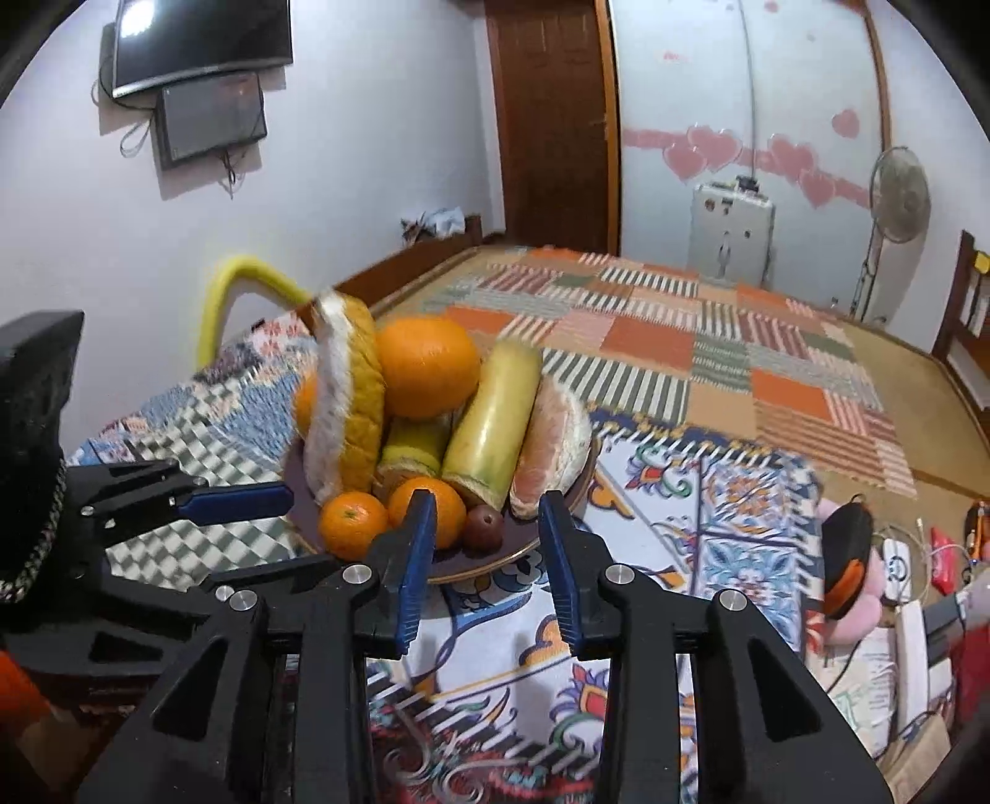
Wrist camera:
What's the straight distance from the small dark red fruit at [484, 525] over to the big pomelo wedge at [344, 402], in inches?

about 3.3 inches

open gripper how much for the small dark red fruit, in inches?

about 0.7 inches

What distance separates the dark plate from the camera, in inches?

about 6.1 inches

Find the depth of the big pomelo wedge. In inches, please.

about 6.5 inches

